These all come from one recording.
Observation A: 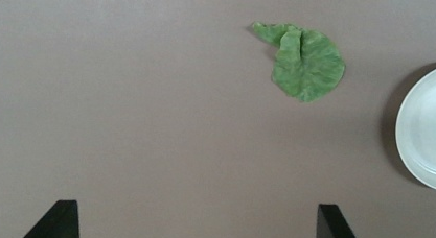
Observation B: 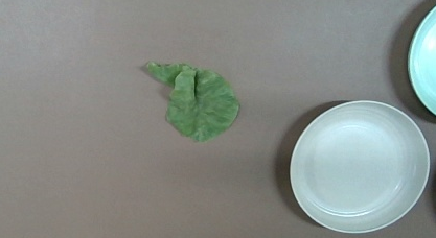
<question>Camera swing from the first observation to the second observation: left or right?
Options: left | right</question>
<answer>right</answer>
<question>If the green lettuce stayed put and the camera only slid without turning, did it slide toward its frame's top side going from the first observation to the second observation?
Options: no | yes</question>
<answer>yes</answer>
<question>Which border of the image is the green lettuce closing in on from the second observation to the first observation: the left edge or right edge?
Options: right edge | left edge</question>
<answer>right edge</answer>
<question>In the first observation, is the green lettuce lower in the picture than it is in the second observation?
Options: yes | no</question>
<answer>no</answer>
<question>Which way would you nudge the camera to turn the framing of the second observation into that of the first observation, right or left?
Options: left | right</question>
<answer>left</answer>
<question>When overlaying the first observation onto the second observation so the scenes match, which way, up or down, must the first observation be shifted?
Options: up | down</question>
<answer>down</answer>
